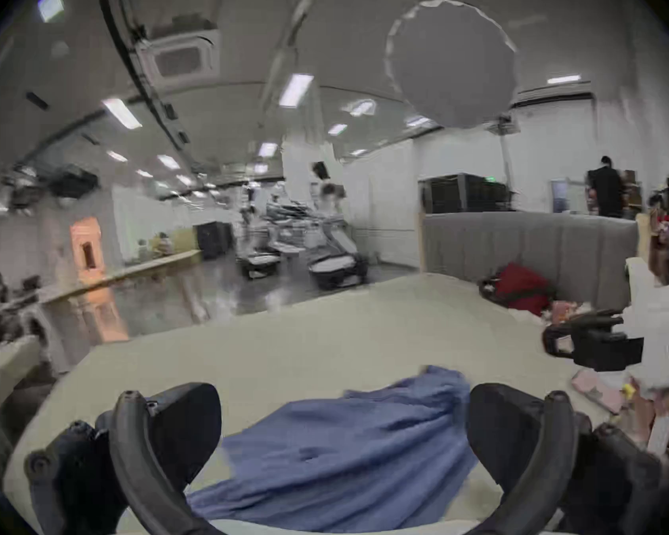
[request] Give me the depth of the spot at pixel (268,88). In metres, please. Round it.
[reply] 4.00 metres
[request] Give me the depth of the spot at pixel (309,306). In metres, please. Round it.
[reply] 1.09 metres
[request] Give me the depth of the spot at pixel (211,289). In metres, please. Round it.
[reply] 3.89 metres
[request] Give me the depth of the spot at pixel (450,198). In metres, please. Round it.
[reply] 3.85 metres
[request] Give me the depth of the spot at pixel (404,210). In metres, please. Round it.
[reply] 2.91 metres
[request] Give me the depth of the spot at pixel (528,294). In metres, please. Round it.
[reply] 0.59 metres
